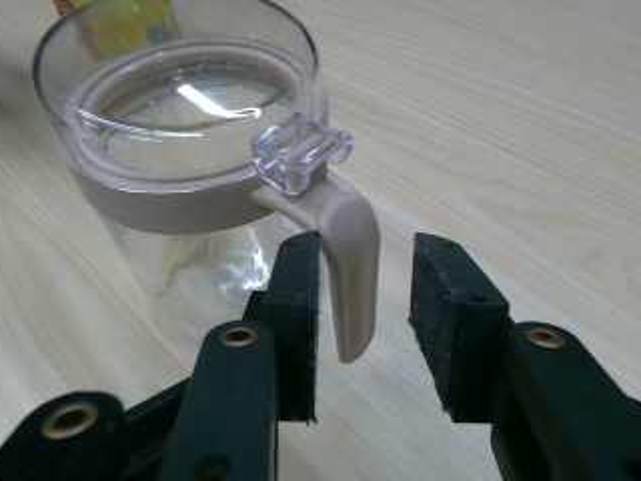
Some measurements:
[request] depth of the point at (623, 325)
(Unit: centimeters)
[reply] 18.8 centimeters
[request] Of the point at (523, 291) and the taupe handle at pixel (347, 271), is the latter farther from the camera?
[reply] no
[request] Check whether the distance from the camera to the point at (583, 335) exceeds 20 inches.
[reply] no
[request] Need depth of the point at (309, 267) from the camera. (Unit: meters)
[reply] 0.084 meters
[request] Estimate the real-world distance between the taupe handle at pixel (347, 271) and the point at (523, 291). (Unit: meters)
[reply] 0.136 meters
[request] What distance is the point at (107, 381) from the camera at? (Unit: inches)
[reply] 6.9 inches
